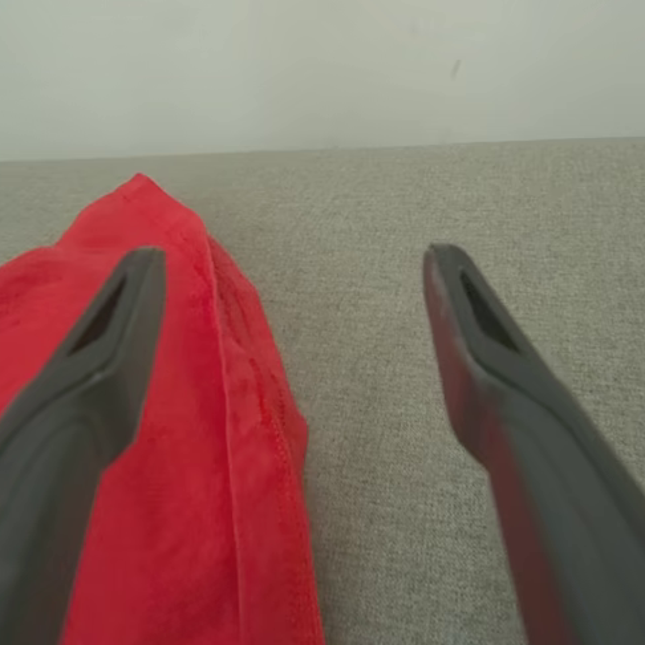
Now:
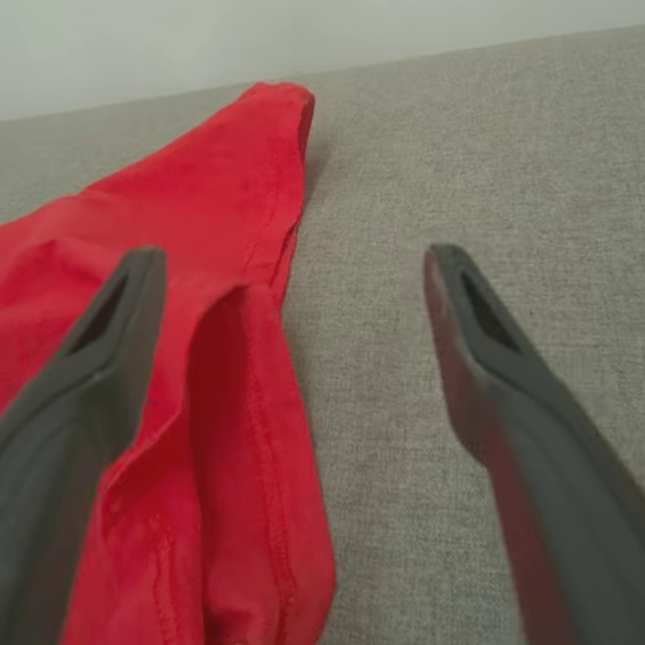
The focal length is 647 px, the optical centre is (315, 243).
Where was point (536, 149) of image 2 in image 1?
[627, 260]
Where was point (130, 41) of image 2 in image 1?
[171, 95]
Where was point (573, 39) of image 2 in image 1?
out of view
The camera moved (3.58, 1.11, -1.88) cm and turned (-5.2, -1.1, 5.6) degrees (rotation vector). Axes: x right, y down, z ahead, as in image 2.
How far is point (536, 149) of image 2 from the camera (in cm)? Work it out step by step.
Same point in image 1: (627, 260)
Lens distortion: small
Without the rotation = (627, 260) rotated by (5.2, 1.1, -5.6) degrees = (641, 170)
Shift in x = 641 - 536 = 105 px
Pixels from centre = 641 - 315 = 326 px
Depth = (focal length * move right - pixels from centre * move ahead) / shift = (647 * 3.58 - 326 * (-1.88)) / 105 = (2316.26 - (-612.88)) / 105 = 2929.14 / 105 = 27.9 cm
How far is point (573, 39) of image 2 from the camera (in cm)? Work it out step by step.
Same point in image 1: out of view, so can't triangulate
Depth by eye ~ 36.5 cm
